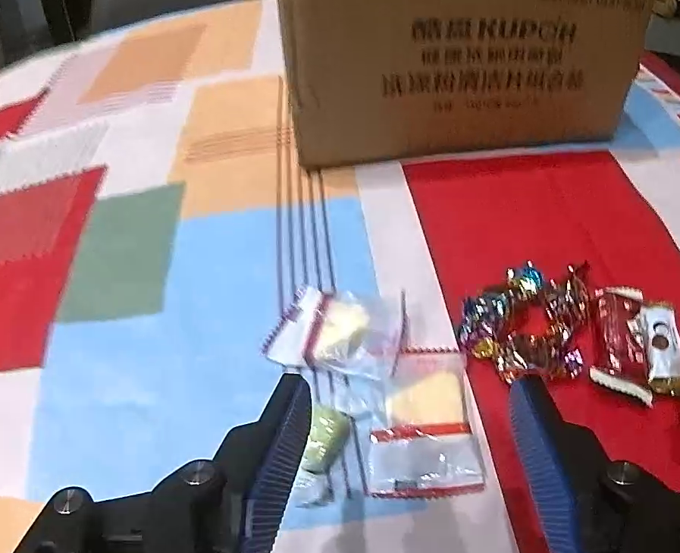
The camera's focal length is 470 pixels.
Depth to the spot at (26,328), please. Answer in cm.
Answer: Looks like 23 centimetres.
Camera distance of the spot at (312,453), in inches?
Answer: 7 inches, roughly.
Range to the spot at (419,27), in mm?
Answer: Close to 220 millimetres.
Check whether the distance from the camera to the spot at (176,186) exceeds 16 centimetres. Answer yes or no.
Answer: Yes
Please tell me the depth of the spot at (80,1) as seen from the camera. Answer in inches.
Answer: 102 inches from the camera.
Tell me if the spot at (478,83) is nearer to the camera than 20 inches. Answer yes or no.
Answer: Yes
